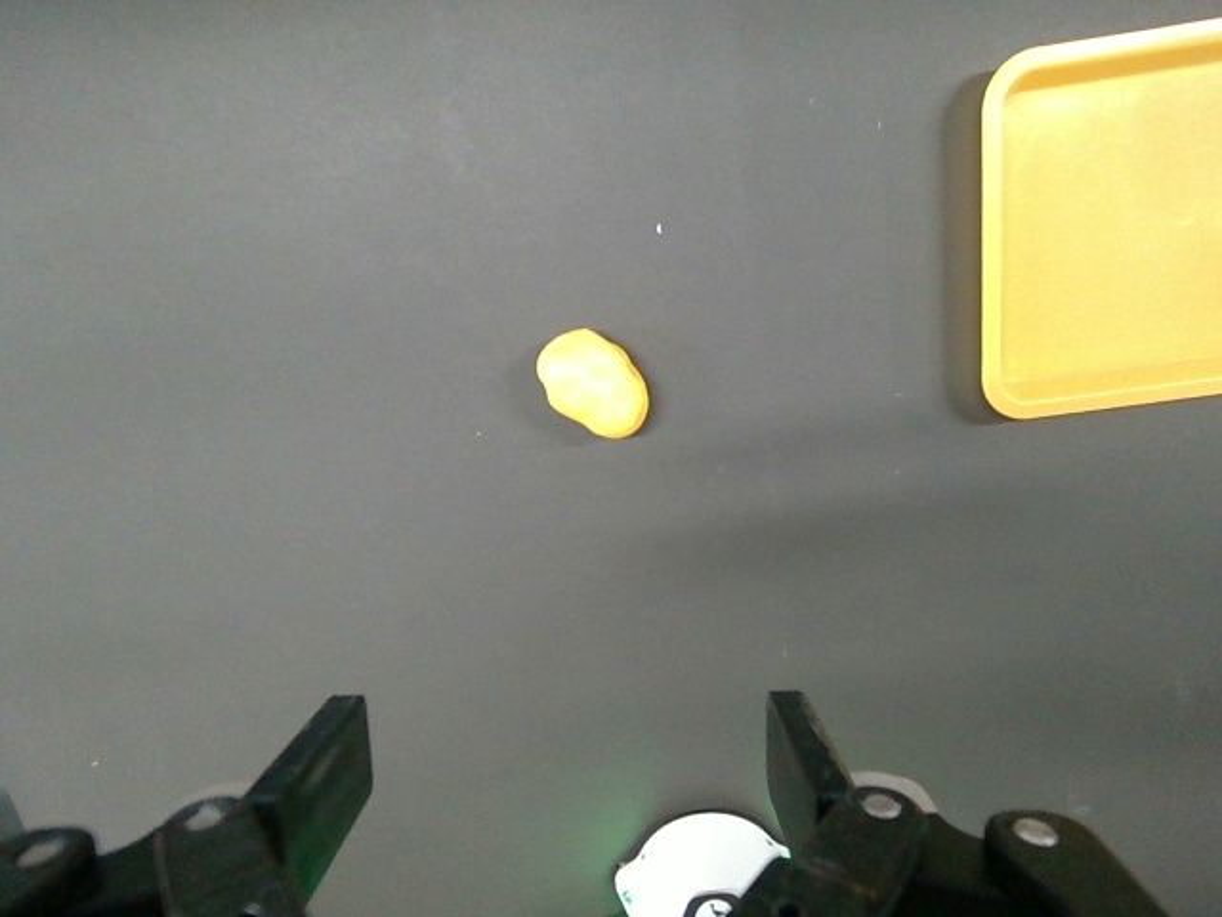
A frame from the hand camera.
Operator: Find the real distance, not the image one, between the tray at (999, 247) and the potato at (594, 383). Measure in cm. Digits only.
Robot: 31.7
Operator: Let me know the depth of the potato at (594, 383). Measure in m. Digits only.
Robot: 0.553
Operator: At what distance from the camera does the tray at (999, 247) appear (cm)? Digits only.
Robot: 54.6
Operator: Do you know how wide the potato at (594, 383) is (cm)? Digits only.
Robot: 6.7
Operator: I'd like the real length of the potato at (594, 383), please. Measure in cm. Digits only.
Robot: 9.4
